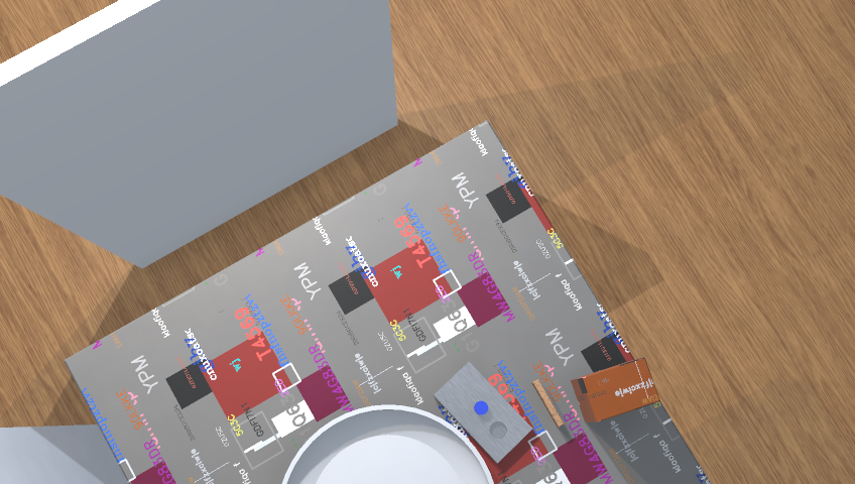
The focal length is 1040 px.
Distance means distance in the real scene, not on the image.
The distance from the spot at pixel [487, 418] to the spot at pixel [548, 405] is 64 mm.
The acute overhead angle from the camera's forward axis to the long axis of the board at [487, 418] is 46 degrees.
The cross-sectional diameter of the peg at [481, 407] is 14 mm.
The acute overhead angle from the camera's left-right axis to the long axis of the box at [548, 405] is 61 degrees.
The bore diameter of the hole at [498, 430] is 18 mm.
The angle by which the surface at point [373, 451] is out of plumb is 90 degrees.
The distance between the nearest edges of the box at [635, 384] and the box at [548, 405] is 23 mm.
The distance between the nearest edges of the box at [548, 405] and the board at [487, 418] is 23 mm.
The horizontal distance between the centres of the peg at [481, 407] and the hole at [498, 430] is 28 mm.
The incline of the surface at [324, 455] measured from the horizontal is 25 degrees.
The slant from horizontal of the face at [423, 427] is 32 degrees.
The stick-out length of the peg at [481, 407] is 7 mm.
